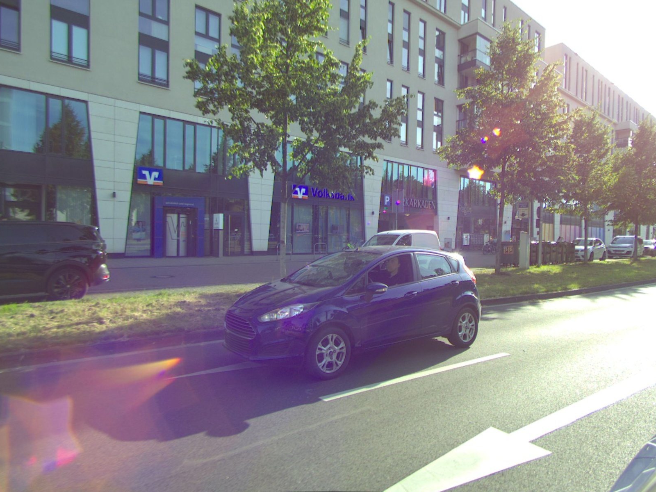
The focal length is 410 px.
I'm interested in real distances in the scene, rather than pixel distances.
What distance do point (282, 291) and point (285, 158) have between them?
5722 mm

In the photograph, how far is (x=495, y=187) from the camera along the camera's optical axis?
57.4 feet

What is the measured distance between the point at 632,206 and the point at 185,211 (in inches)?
1141

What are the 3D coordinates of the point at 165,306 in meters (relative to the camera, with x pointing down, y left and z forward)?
(1.12, 3.10, 7.81)

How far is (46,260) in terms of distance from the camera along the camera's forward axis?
824 centimetres

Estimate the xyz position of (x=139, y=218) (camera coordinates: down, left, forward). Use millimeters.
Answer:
(-1309, 9339, 20272)

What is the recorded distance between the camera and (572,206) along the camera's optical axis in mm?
21840

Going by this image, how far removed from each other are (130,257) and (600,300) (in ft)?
62.9

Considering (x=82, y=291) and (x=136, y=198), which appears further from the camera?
(x=136, y=198)

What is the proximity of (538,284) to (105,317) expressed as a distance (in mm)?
12210

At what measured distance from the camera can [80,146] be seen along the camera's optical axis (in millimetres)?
18336

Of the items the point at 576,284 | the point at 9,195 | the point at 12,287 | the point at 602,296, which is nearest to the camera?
the point at 12,287

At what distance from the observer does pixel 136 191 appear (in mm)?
20222

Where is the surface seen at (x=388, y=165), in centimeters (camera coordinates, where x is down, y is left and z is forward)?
(-594, -464, 3113)

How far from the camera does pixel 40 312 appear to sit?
694cm

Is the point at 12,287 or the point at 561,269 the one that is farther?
the point at 561,269

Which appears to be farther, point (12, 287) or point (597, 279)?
point (597, 279)

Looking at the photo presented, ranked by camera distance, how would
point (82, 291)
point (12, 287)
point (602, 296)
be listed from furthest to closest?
point (602, 296) > point (82, 291) > point (12, 287)

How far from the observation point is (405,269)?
19.5 ft

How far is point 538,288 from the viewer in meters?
11.9

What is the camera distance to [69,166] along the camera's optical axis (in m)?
18.1

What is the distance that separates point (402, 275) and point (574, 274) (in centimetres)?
1380

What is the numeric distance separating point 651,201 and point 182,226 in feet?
98.0
